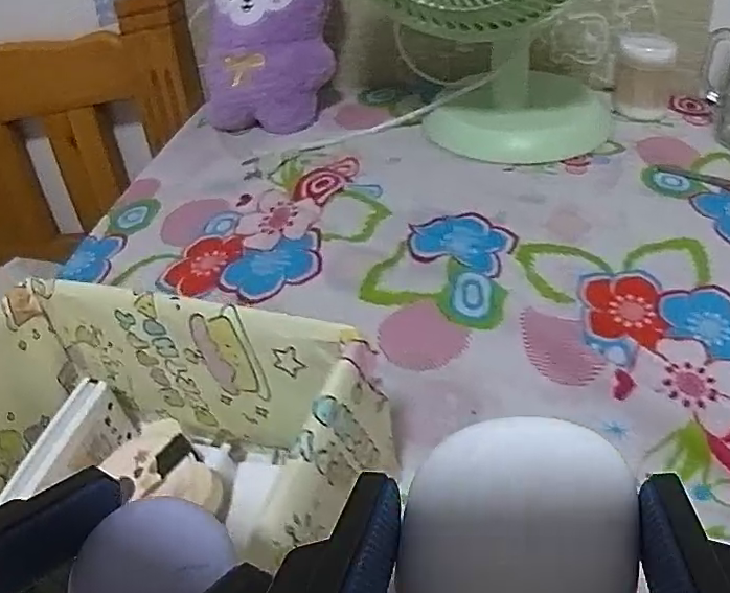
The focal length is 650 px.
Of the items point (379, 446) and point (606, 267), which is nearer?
point (379, 446)

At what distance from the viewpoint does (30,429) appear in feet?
0.99

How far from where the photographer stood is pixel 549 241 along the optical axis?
42.6 cm

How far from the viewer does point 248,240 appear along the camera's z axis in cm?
47.4

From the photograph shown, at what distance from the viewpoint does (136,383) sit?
306 mm

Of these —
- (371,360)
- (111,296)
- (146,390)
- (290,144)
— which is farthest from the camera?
(290,144)

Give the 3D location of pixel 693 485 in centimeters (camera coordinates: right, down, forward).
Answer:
(15.2, 9.0, 26.5)

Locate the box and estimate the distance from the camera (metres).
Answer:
(210,345), 0.270 metres

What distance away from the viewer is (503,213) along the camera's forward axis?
0.46 m

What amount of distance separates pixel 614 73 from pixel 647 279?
28.0cm

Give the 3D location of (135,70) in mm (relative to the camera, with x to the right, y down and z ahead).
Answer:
(-270, -251, 668)

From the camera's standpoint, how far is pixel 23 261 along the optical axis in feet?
2.06

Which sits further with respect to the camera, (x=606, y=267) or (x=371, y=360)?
(x=606, y=267)

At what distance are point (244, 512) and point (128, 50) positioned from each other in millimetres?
580

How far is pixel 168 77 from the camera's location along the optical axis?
670 millimetres

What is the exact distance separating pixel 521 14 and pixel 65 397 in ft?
1.25

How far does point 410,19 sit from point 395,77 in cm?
20.9

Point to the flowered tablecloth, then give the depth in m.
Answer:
(629, 282), 0.381 m

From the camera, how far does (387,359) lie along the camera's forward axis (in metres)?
0.36
